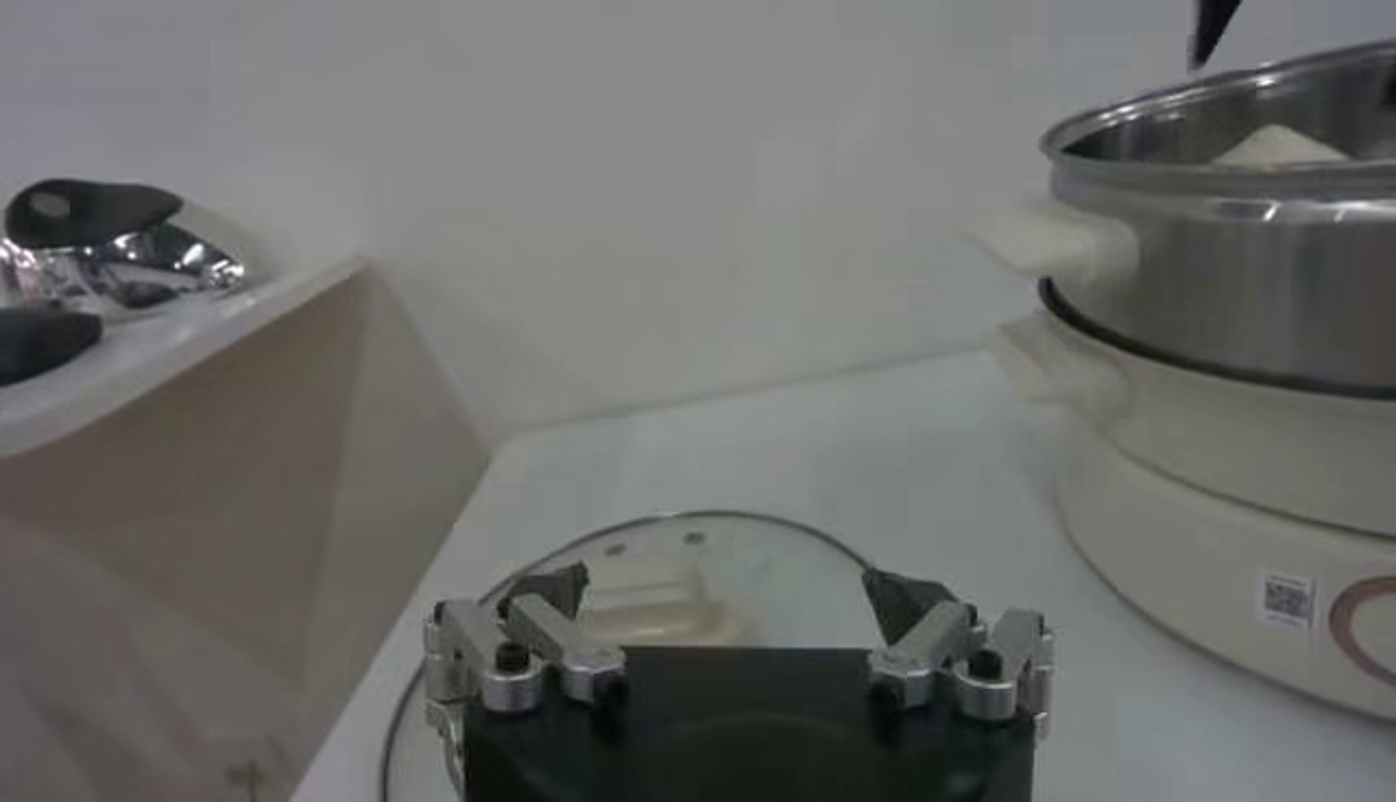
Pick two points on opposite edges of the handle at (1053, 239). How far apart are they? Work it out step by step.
True span ≈ 6.8 cm
Edges: (973, 235), (1136, 244)
Apparent span = √((1136 − 973)² + (244 − 235)²) = 163 px
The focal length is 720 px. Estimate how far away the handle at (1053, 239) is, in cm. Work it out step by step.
Depth = focal length × true span / apparent span = 720 × 6.8 / 163 = 30.0 cm
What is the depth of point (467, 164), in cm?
60.3
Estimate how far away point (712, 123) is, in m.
0.581
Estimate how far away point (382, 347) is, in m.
0.678
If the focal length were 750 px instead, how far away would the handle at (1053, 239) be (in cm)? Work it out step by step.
Depth = focal length × true span / apparent span = 750 × 6.8 / 163 = 31.3 cm
